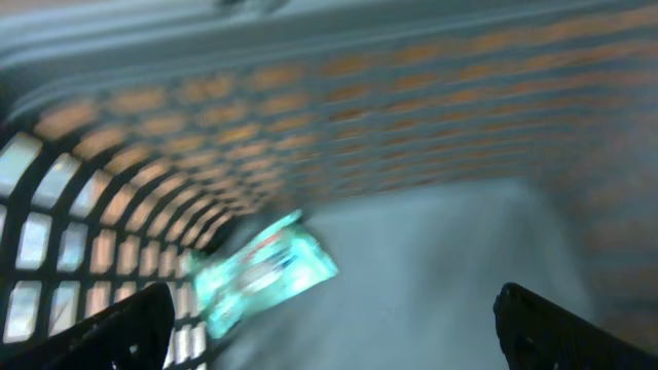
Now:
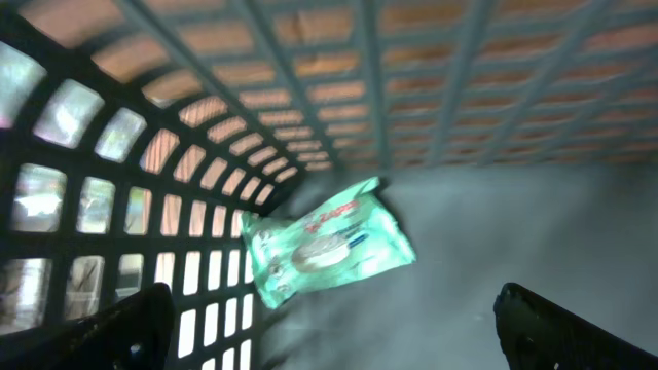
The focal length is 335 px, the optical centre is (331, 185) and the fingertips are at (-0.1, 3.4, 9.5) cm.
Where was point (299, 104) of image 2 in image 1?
[224, 161]
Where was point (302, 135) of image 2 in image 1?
[231, 183]
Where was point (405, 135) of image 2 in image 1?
[316, 176]
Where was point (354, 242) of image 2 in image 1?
[281, 266]
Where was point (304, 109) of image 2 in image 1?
[229, 164]
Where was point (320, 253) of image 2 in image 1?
[254, 280]
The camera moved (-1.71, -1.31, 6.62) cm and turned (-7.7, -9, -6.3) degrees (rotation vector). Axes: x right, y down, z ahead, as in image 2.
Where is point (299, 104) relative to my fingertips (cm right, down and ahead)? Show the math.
Match in image 1: (224, 161)
Lens distortion: small
Without the rotation = (224, 161) rotated by (7.7, 9, 6.3) degrees = (284, 108)
Shift in x = 284 − 299 = -15 px
Pixels from centre = 284 − 331 = -47 px
Depth = (focal length × move right − pixels from centre × move ahead) ÷ shift = (335 × (-1.71) − (-47) × 6.62) ÷ (-15) = (-572.85 − (-311.14)) ÷ (-15) = -261.71 ÷ (-15) = 17.4 cm
Right of the camera = (x − centre x) × depth ÷ focal length = (299 − 331) × 17.4 ÷ 335 = -1.7 cm
Down from the camera = (y − centre y) × depth ÷ focal length = (104 − 185) × 17.4 ÷ 335 = -4.2 cm
Offset = (right, down, depth) − fingertips = (-1.7, -4.2, 17.4) − (-0.1, 3.4, 9.5) = (-1.6, -7.6, 7.9) cm
Would closing now pinch that exact spot? no
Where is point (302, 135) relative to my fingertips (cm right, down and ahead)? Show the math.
Match in image 1: (231, 183)
Lens distortion: small, but the point shifts too little to triangulate reliably
Depth by eye ≈ 20.8 cm
Right of the camera = (x − centre x) × depth ÷ focal length = (302 − 331) × 20.8 ÷ 335 = -1.8 cm
Down from the camera = (y − centre y) × depth ÷ focal length = (135 − 185) × 20.8 ÷ 335 = -3.1 cm
Offset = (right, down, depth) − fingertips = (-1.8, -3.1, 20.8) − (-0.1, 3.4, 9.5) = (-1.7, -6.5, 11.3) cm
Would closing now pinch that exact spot? no
